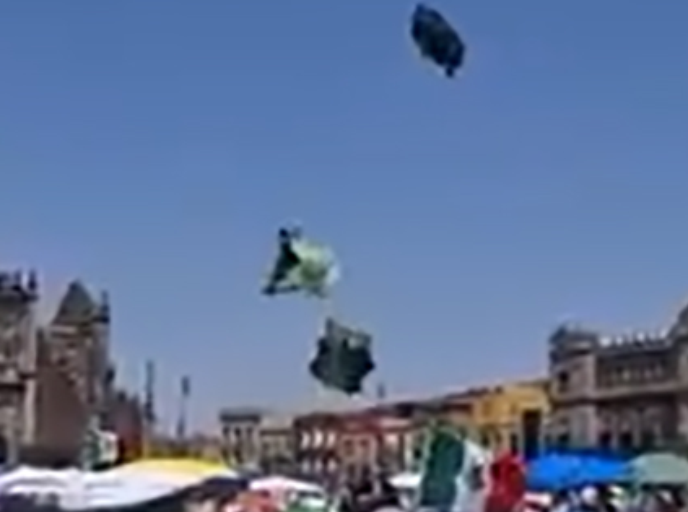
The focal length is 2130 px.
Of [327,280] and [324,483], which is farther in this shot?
[324,483]

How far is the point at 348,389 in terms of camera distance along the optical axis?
30.0 meters

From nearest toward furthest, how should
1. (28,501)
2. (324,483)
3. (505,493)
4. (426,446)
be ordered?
(28,501) < (505,493) < (426,446) < (324,483)

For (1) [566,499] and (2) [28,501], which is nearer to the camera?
(2) [28,501]

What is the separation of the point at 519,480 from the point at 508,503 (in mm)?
499

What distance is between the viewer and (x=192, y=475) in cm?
4520

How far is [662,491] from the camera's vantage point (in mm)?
46337

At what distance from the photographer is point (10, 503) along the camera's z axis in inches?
1041

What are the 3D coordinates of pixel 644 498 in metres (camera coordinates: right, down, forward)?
(6.48, 5.22, 45.98)

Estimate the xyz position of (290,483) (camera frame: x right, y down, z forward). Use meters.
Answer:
(-1.49, 6.34, 59.18)

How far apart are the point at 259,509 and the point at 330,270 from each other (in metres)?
25.8

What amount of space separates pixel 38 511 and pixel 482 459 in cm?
2241

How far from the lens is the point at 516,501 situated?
35.1 m

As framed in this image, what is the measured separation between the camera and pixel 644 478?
46804mm

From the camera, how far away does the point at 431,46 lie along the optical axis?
16290 mm

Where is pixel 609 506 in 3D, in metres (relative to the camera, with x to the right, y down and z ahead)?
(4.86, 4.59, 39.07)

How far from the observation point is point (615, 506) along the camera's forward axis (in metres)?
40.1

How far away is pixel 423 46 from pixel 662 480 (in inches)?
1274

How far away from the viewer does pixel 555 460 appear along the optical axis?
4673 centimetres

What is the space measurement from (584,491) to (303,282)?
51.9 feet

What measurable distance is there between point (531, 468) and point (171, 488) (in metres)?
7.56

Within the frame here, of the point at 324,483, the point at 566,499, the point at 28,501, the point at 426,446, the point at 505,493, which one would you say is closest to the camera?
the point at 28,501
